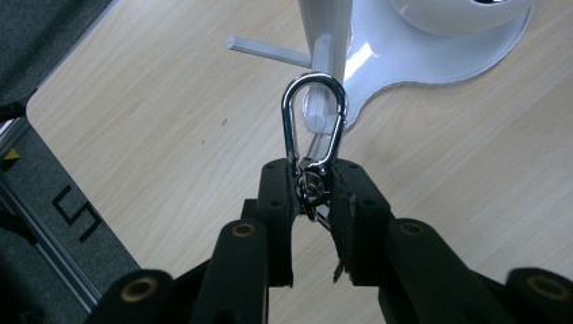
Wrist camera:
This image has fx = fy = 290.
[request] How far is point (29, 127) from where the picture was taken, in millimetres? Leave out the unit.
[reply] 1112
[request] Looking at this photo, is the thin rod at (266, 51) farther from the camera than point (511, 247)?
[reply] No.
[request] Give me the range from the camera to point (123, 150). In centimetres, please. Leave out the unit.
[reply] 35.2
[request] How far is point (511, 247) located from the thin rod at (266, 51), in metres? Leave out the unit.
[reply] 0.295
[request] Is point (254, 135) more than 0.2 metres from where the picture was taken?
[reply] Yes.
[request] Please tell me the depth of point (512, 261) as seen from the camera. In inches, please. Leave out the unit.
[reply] 11.1
